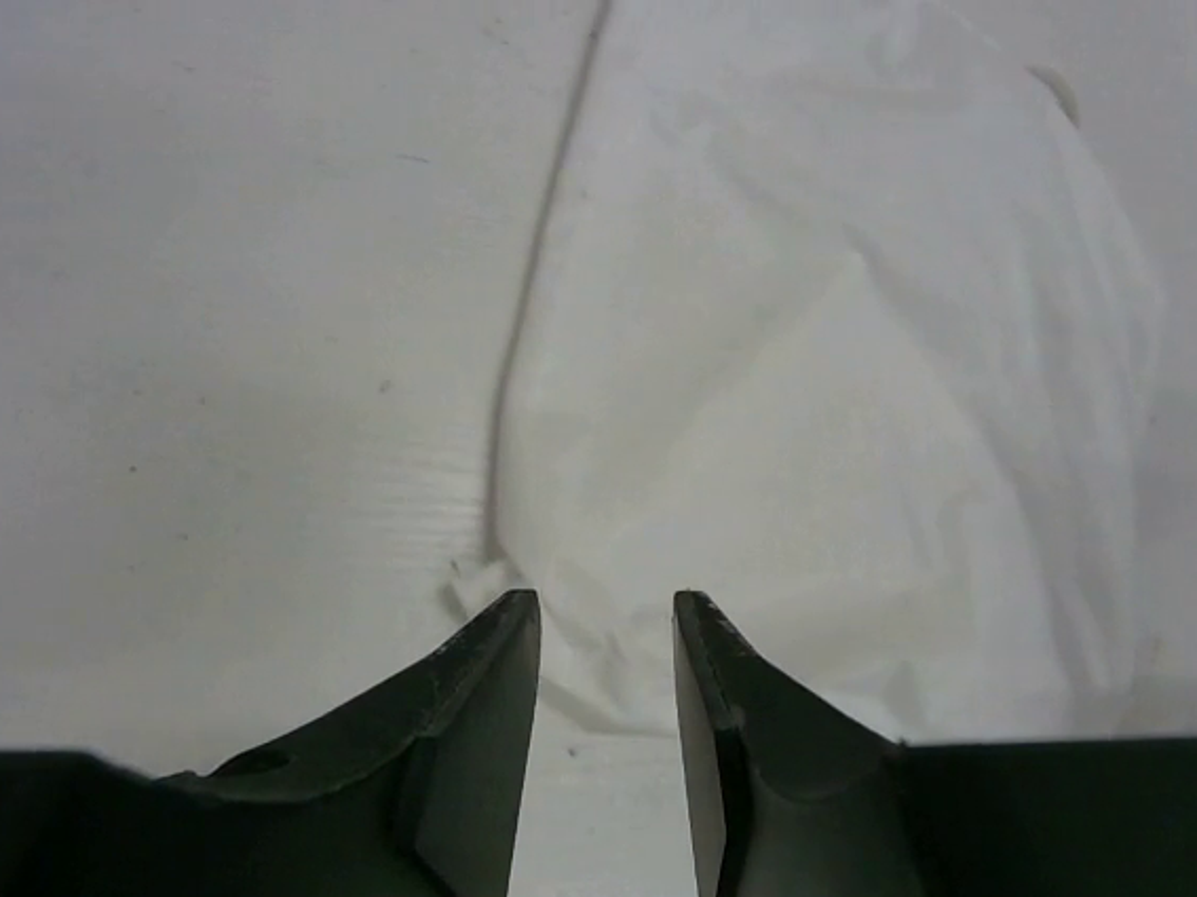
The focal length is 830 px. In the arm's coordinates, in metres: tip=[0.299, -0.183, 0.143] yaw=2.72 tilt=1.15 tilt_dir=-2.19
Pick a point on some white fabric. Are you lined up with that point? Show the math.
White fabric: at (828, 380)
Going straight down, the gripper lands at: (454, 655)
Offset right in the image ≈ 0.151 m
Offset up in the image ≈ 0.117 m
Image right, in the arm's axes = (cos(yaw), sin(yaw)) = (cos(2.72), sin(2.72)) = (-0.912, 0.409)
Image up, in the arm's axes = (-sin(yaw), cos(yaw)) = (-0.409, -0.912)
Move = offset right * image right + offset up * image up = 0.151 * (-0.912, 0.409) + 0.117 * (-0.409, -0.912) = (-0.186, -0.045) m
Goal = tip + move = (0.299, -0.183) + (-0.186, -0.045) = (0.113, -0.228) m
Length of the move = sqrt((-0.186)^2 + (-0.045)^2) = 0.191 m
Lined up (within 0.02 m)? 0.191 >= 0.02, so no
